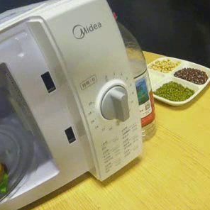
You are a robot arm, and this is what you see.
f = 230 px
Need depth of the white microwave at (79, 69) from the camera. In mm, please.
196

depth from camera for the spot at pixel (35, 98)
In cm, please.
19.8

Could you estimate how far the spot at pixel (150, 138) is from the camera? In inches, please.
14.1

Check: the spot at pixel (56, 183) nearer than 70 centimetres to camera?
Yes.

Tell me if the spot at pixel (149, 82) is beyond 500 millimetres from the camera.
No.

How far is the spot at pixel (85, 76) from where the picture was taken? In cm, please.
20.4

